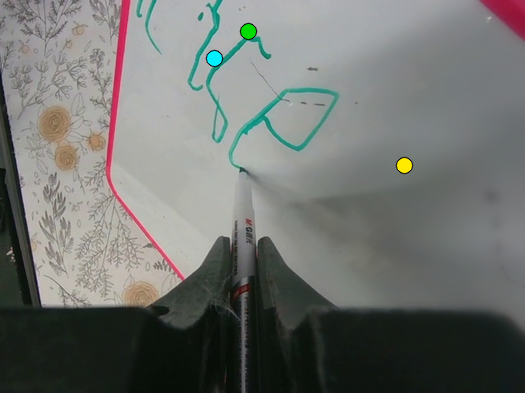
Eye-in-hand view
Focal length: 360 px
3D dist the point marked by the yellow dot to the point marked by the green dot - 8.3 cm
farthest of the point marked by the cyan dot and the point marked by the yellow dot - The point marked by the cyan dot
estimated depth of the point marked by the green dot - 14.7 cm
